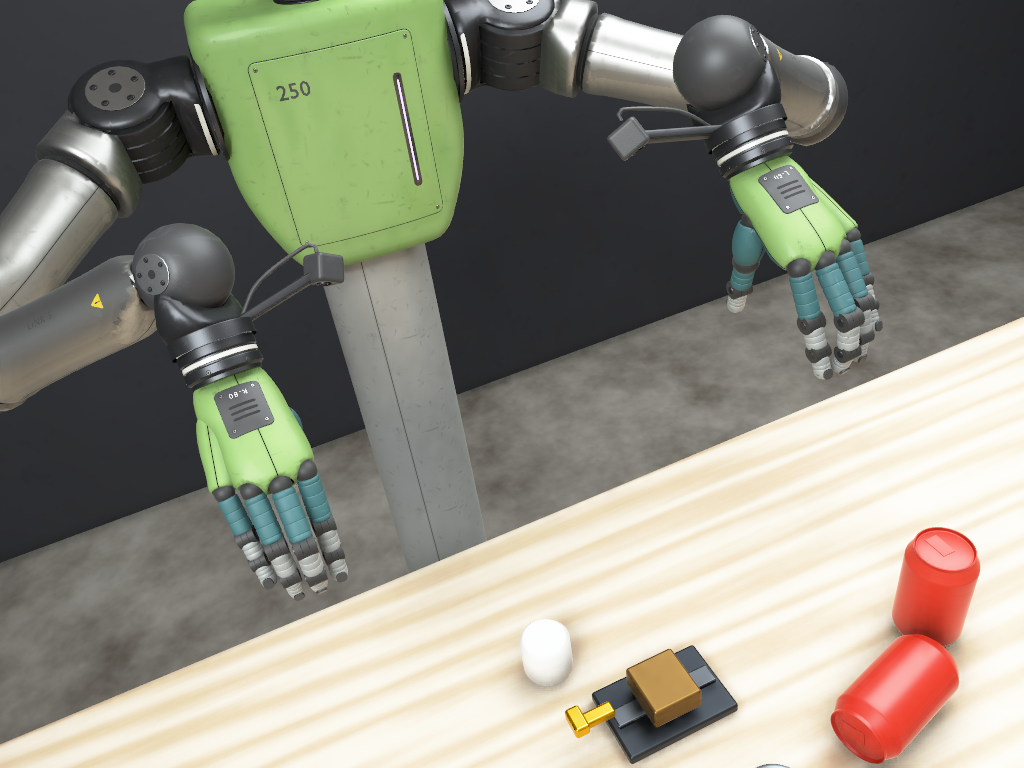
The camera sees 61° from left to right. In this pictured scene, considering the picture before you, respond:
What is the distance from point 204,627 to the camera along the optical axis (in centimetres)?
197.5

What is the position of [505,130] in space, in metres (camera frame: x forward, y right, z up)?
(2.172, -0.016, 0.634)

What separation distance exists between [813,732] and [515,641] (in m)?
0.31

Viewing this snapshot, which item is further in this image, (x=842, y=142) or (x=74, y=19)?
(x=842, y=142)

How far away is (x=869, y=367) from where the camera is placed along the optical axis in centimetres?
240.9

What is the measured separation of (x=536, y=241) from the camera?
7.813 feet

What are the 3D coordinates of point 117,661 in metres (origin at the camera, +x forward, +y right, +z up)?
(1.930, -0.876, -0.616)

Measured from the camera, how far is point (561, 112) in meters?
2.21

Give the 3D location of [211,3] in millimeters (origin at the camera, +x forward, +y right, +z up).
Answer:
(975, -337, 427)

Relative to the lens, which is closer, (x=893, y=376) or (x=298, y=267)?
(x=893, y=376)

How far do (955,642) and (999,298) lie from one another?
2.05 meters

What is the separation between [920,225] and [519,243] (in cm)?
151.8

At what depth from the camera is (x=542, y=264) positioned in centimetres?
242.9

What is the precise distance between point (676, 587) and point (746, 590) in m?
0.08

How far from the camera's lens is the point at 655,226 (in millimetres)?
2521

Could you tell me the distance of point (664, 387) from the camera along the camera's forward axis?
245.3 centimetres

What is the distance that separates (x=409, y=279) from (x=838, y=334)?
637 millimetres

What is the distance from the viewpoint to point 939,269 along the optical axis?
2.75 metres

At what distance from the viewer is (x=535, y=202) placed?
7.597ft

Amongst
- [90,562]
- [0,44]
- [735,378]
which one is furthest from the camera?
[735,378]

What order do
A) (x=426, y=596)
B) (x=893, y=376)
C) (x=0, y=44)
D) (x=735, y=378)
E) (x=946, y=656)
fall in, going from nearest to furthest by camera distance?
1. (x=946, y=656)
2. (x=426, y=596)
3. (x=893, y=376)
4. (x=0, y=44)
5. (x=735, y=378)

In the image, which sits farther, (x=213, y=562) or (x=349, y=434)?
(x=349, y=434)

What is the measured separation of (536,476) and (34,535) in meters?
1.29
